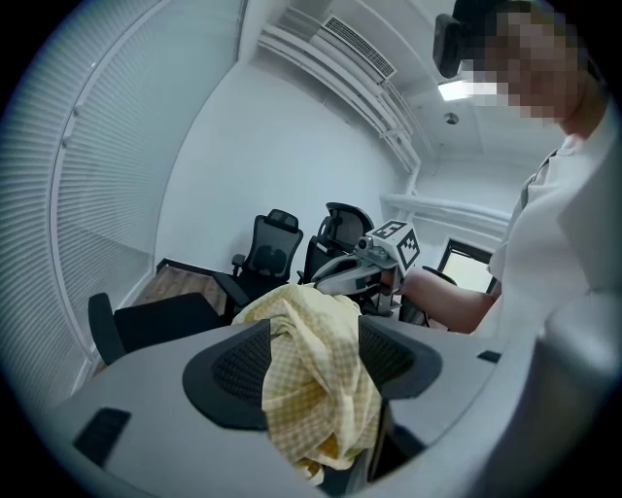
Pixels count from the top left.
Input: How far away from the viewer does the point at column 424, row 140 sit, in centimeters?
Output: 170.0 cm
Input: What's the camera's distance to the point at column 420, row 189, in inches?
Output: 83.2 in
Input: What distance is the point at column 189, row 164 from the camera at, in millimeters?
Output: 1074 mm
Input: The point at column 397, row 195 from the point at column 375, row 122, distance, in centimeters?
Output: 116.1 cm
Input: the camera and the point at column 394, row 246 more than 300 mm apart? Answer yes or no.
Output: no
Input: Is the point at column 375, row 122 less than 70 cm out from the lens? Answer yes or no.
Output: no
